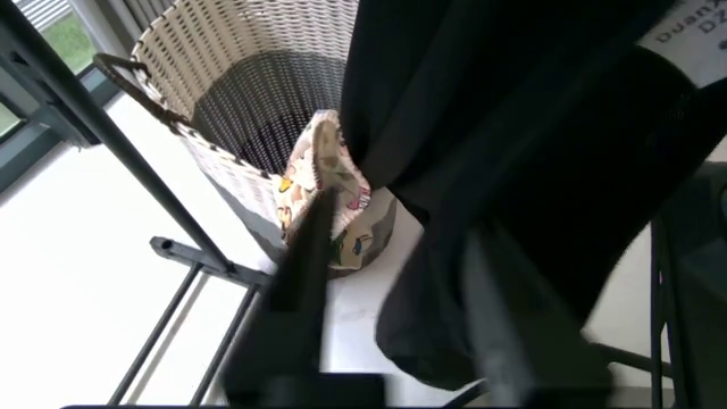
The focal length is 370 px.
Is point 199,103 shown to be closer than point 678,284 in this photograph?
No

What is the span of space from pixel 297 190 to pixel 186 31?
42.0 cm

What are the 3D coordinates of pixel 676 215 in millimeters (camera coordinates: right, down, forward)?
(264, 7, 306)

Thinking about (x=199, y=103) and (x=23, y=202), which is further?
(x=23, y=202)

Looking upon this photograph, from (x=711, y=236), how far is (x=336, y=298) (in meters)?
0.606

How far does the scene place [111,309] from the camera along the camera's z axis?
2.800ft

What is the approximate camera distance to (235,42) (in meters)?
0.700

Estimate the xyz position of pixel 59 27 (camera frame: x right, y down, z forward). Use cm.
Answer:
(-84.7, -50.5, 103.8)

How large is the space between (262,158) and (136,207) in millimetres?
492

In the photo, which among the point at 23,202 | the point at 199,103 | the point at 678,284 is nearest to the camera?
the point at 678,284

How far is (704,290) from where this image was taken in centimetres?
26.8

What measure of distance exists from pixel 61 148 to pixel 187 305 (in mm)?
735

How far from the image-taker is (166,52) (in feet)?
1.838

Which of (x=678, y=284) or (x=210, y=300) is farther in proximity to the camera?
(x=210, y=300)

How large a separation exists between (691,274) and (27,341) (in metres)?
1.184

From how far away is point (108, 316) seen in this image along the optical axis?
2.773ft

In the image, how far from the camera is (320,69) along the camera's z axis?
2.509 feet

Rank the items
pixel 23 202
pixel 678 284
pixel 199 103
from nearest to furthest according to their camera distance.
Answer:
pixel 678 284 < pixel 199 103 < pixel 23 202

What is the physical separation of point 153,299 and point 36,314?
0.300 metres

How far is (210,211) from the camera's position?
38.16 inches

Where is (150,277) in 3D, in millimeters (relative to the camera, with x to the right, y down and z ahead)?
(-501, 170, 884)

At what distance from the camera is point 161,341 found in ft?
2.584

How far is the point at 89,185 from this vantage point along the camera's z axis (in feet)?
3.562
